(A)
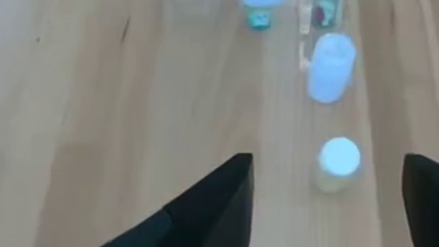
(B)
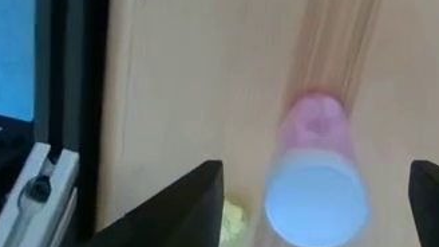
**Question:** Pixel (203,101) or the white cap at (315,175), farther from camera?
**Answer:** Comparing how far pixel (203,101) and the white cap at (315,175) are from the camera, the farther is pixel (203,101).

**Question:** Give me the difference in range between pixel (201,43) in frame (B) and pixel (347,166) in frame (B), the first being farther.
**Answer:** Depth-wise, pixel (201,43) in frame (B) exceeds pixel (347,166) in frame (B) by 67mm.

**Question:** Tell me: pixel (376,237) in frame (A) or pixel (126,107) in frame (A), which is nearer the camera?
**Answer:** Between pixel (376,237) in frame (A) and pixel (126,107) in frame (A), the one closer to the camera is pixel (376,237) in frame (A).

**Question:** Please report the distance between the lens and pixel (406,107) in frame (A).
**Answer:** Along the camera's viewing axis, pixel (406,107) in frame (A) is 406mm out.

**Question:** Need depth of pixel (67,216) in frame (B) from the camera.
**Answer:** The distance from the camera to pixel (67,216) in frame (B) is 196mm.

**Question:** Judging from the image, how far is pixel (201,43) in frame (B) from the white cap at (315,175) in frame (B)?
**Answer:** The estimated distance from the white cap at (315,175) in frame (B) to pixel (201,43) in frame (B) is 84mm.

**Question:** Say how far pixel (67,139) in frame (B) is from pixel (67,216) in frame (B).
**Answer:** From pixel (67,139) in frame (B) to pixel (67,216) in frame (B) it is 33mm.

